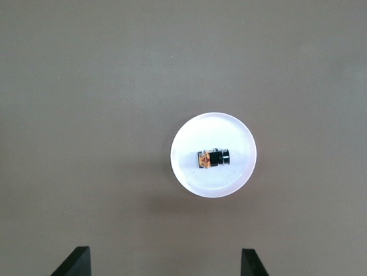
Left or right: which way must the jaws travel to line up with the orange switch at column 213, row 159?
Right
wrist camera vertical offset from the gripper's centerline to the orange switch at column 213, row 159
Up by 18 mm
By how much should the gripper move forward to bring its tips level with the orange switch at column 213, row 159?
384 mm
